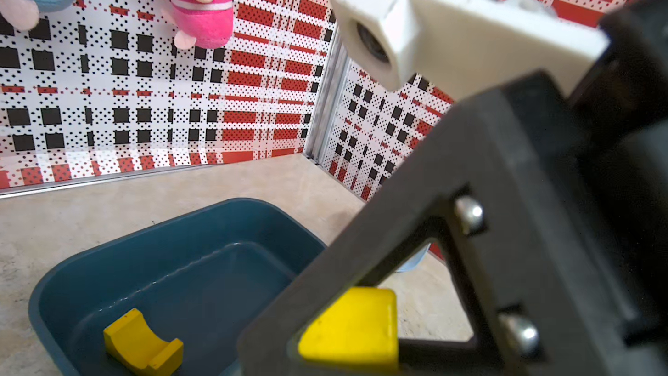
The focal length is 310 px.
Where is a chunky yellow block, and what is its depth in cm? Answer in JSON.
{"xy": [149, 355], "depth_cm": 26.2}
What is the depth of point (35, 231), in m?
0.34
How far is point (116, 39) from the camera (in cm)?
41.1
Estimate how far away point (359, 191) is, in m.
0.74
